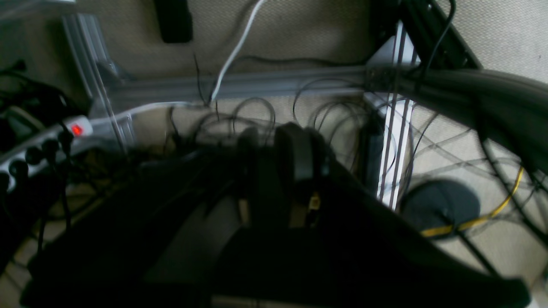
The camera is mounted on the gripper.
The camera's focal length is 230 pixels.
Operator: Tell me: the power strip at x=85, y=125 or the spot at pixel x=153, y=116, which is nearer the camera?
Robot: the power strip at x=85, y=125
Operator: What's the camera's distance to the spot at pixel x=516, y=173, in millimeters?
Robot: around 658 millimeters
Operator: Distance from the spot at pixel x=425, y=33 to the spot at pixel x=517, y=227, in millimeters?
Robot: around 782 millimeters
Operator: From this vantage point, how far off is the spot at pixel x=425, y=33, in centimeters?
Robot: around 39.3 centimeters
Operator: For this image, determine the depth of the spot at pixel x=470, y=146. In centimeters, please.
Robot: around 65.8 centimeters
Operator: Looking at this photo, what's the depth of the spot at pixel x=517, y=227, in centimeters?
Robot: around 74.9 centimeters
